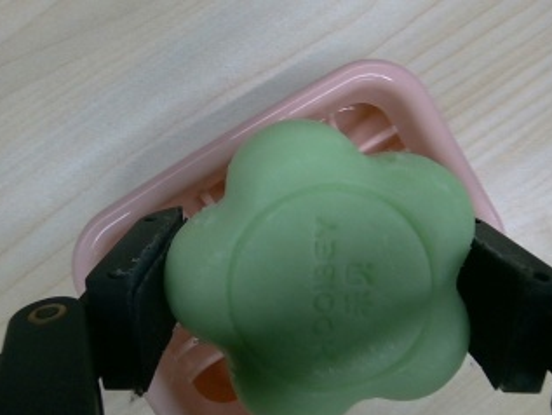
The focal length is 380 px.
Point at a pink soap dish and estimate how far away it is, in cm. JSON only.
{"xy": [370, 100], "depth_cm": 12.2}
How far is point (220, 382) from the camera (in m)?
0.132
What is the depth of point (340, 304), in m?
0.071
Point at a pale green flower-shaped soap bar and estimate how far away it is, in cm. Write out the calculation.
Position in the image: (312, 265)
Opposite edges: (168, 263), (455, 277)
Span in the image = √((455 − 168)² + (277 − 263)²) = 287 px
True span ≈ 5.7 cm
Depth = focal length × true span / span in the image = 380 × 5.7 / 287 = 7.5 cm
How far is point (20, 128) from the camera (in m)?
0.139
